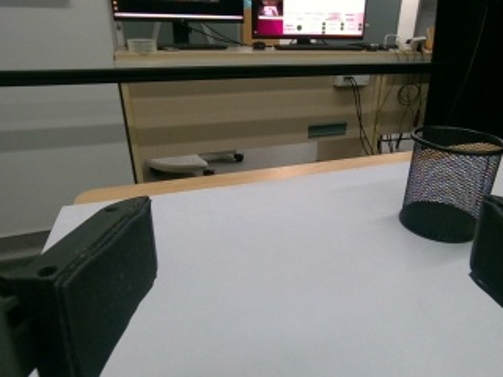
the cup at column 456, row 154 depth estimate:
31 centimeters
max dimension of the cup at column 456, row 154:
12 centimeters
